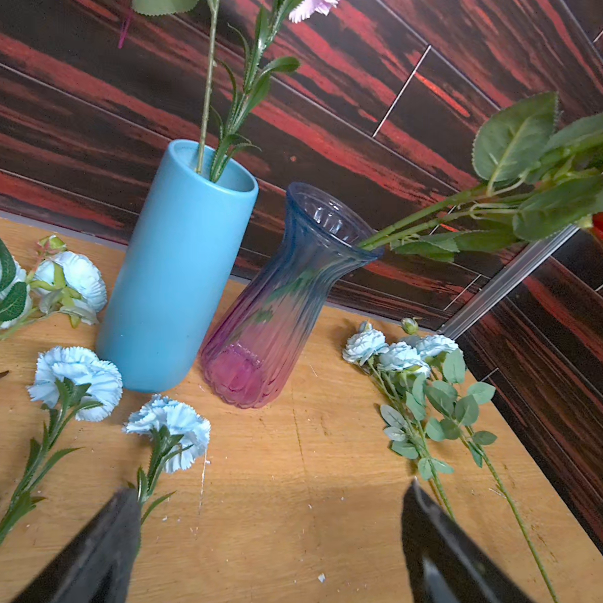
finger-to-blue vase at 194,217 gap ... 7 in
claw tip to the purple vase at 248,353 distance ... 10 in
